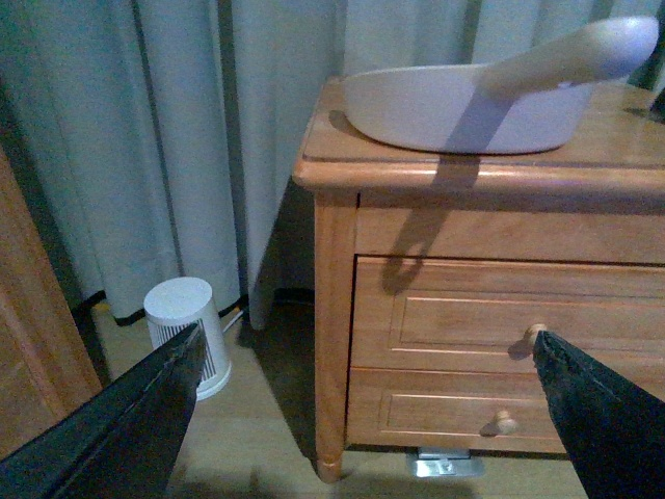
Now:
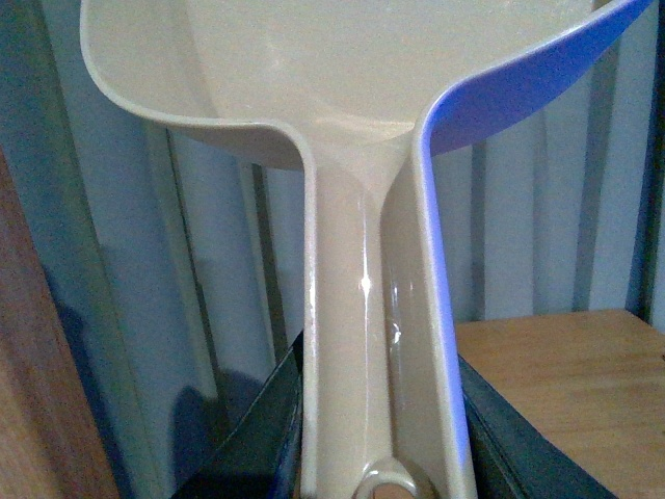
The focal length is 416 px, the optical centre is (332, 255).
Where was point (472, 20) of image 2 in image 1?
out of view
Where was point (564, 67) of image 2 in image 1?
moved
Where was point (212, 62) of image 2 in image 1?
out of view
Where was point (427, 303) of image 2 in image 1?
moved
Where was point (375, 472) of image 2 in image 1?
moved
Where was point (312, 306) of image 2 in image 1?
moved
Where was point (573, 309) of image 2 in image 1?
hidden
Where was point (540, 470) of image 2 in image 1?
on the gripper
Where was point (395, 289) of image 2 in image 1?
moved
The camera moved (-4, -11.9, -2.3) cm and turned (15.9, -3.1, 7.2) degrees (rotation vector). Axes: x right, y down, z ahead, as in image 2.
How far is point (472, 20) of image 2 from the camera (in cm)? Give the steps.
Same point in image 1: out of view, so can't triangulate
Estimated depth: about 17.2 cm
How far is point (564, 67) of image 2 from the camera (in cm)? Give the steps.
Same point in image 1: it moved, so can't triangulate
Estimated depth: about 9.6 cm
